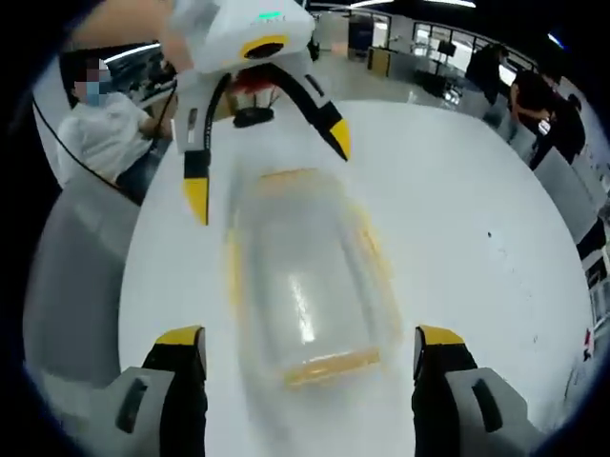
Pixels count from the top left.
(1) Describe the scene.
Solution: A clear container with yellowish edges sits on a white table, with yellow-tipped gripper fingers near it and another gripper reaching in from above. The room behind looks like an office or lab, with several people around and bright ceiling lights.
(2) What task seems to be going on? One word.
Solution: Grasping
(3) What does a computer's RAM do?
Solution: Temporarily holds data in use
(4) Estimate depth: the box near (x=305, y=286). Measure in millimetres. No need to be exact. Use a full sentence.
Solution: Relative to the camera, the box near (x=305, y=286) sits at a depth of 212 mm.
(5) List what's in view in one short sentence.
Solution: There are yellow-tipped grippers, a clear container, a white table, chairs and a few people.
